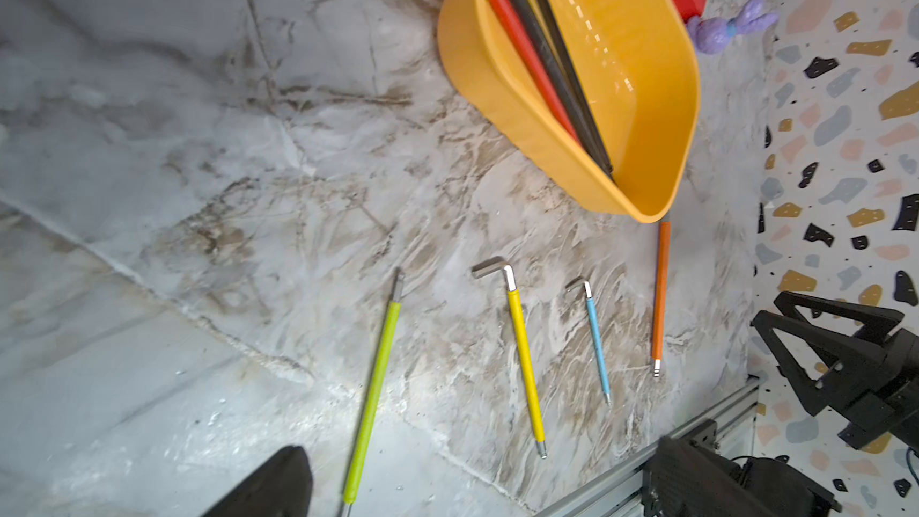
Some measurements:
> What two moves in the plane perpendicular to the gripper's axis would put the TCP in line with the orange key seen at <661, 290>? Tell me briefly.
It's 0.214 m right and 0.141 m down.
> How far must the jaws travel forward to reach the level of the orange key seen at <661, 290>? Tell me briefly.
0.308 m more.
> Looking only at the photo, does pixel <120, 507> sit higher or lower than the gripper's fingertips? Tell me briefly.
Pixel <120, 507> is lower in the photo.
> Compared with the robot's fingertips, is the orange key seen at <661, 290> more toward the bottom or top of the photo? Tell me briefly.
The orange key seen at <661, 290> is nearer the top of the photo than the robot's fingertips.
